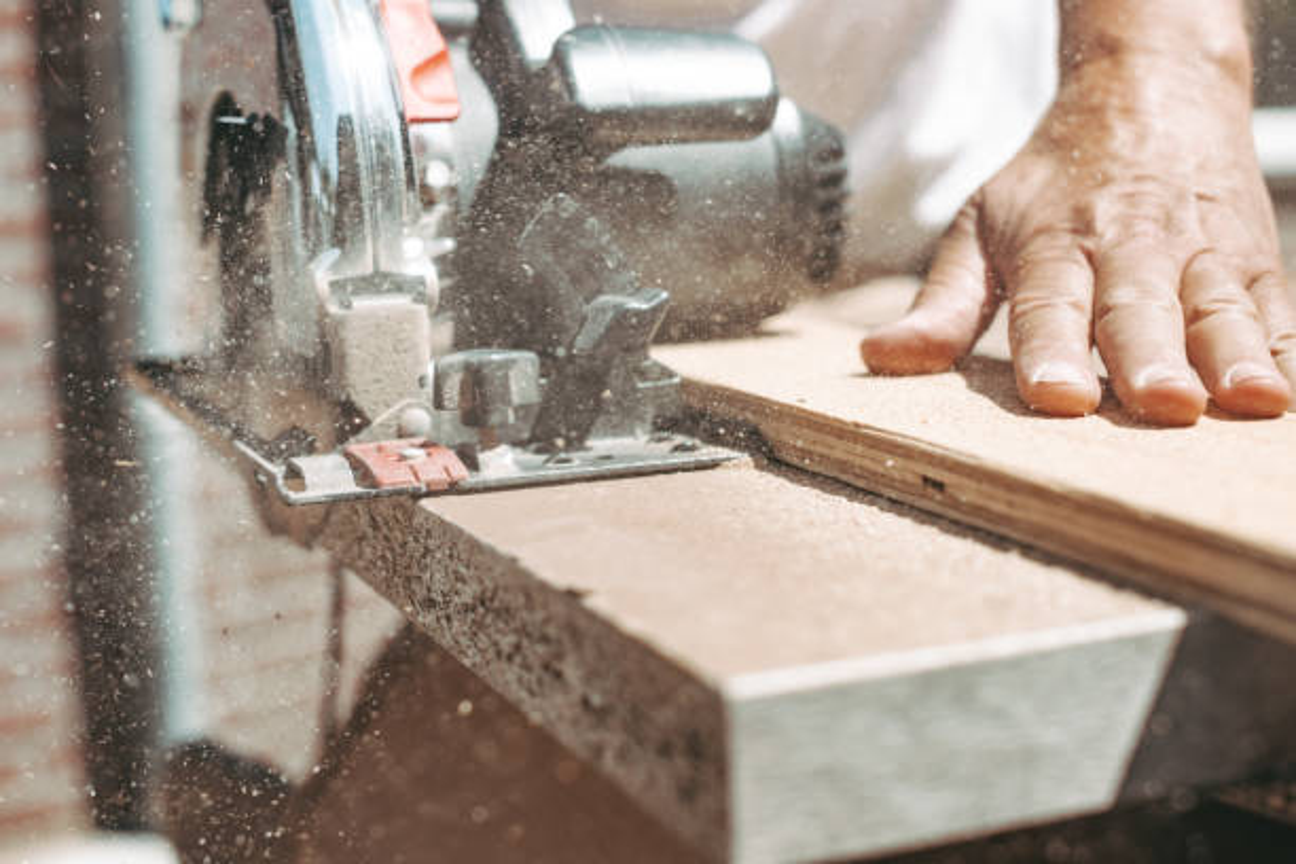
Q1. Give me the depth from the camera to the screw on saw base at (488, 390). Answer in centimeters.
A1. 51.9 centimeters

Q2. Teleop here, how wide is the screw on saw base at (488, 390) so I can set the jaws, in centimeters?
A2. 2.9 centimeters

